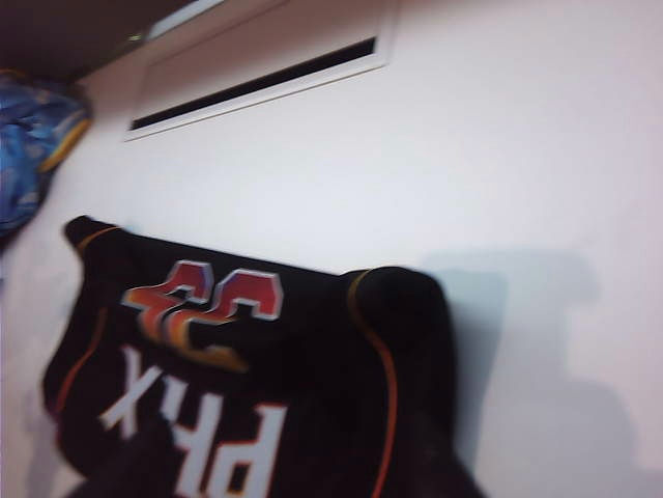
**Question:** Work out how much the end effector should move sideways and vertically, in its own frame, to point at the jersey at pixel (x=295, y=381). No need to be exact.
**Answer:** It's 2 cm left and 14 cm down.

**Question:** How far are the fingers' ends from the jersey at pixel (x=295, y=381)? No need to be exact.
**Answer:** Distance is 20 cm.

